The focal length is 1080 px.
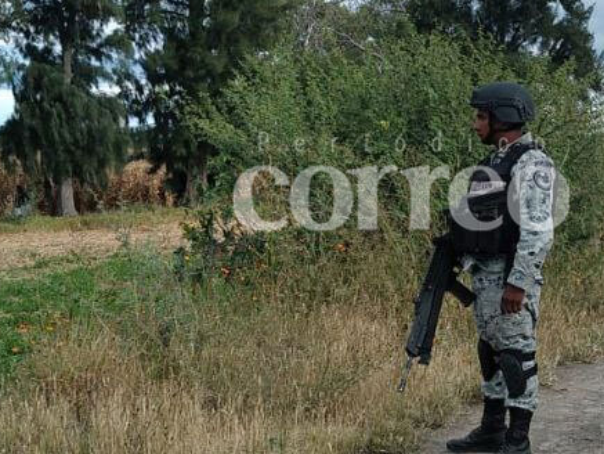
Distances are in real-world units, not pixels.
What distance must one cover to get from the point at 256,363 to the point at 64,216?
22865 mm

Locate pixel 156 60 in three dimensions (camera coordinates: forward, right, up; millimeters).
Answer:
(31092, -4093, 4751)

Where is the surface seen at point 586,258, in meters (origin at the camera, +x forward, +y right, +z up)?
(10.64, 2.85, -0.31)

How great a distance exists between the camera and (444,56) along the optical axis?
1062cm

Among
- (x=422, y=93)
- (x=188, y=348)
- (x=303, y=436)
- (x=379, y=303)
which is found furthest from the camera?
(x=422, y=93)

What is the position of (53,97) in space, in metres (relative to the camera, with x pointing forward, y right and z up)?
(28.42, -6.36, 3.34)

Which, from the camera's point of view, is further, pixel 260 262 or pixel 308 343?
pixel 260 262

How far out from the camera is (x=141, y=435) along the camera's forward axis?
5566 millimetres

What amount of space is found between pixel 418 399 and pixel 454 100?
13.9 feet

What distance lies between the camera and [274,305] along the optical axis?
27.4 feet

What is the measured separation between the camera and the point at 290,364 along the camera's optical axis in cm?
671

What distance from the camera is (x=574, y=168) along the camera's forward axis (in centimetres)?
1066

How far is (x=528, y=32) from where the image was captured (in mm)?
35373

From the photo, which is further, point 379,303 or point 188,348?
point 379,303

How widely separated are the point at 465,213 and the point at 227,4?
2666 centimetres

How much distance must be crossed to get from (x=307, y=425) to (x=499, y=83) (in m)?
2.14

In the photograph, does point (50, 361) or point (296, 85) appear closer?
point (50, 361)

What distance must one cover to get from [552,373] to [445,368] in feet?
3.34

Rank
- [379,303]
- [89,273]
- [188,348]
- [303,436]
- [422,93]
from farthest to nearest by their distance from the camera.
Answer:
[89,273] → [422,93] → [379,303] → [188,348] → [303,436]

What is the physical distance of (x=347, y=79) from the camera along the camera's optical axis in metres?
10.5

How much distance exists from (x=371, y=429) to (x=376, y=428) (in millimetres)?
35

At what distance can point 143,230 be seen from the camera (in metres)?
23.5

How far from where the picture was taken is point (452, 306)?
8749mm
